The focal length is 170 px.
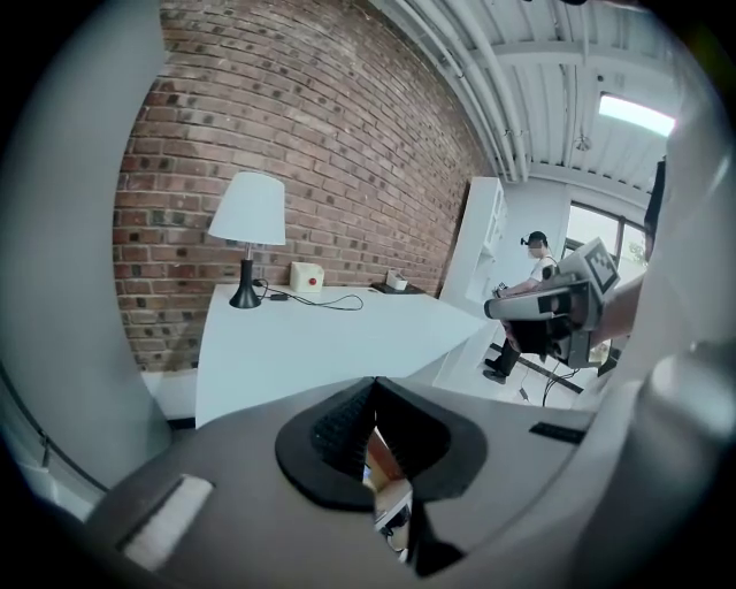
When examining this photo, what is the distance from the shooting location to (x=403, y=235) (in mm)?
1104

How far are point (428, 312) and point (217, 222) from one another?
0.883 meters

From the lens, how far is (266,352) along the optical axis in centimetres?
31.5

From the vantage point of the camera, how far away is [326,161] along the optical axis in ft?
2.055

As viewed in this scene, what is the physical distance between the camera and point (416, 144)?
888 mm

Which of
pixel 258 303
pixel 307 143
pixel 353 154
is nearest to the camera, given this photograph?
pixel 258 303

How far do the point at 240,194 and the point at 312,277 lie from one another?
401 mm

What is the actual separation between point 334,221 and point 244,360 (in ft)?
2.215

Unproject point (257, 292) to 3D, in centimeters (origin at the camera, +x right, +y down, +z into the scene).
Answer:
(-40.7, 0.1, 55.6)

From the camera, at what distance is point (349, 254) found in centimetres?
88.7

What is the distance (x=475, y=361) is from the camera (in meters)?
1.437

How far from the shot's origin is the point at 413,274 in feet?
4.394

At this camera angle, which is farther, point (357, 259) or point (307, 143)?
point (357, 259)

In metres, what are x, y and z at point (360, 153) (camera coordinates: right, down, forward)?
(-0.050, -0.668, 0.704)

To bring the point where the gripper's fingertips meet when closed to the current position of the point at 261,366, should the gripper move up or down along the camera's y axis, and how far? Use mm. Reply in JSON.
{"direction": "down", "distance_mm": 84}

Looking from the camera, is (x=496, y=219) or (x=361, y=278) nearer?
(x=361, y=278)

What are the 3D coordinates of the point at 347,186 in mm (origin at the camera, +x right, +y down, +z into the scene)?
(-108, -495, 738)

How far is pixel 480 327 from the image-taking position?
2.657ft

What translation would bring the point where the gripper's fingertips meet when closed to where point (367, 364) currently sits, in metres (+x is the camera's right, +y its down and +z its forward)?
(-0.016, 0.107, 0.262)

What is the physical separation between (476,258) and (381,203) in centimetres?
103.3

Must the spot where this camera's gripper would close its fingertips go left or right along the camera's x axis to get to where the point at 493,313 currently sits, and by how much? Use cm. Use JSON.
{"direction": "right", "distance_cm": 14.2}

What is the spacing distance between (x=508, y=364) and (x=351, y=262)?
185.9cm

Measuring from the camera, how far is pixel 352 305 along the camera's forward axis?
692mm

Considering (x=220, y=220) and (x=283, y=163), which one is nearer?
(x=220, y=220)

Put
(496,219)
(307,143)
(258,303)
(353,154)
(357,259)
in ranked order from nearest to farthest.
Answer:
(258,303) < (307,143) < (353,154) < (357,259) < (496,219)

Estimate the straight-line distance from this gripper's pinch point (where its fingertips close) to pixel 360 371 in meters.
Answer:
0.262

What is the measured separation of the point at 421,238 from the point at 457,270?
0.553m
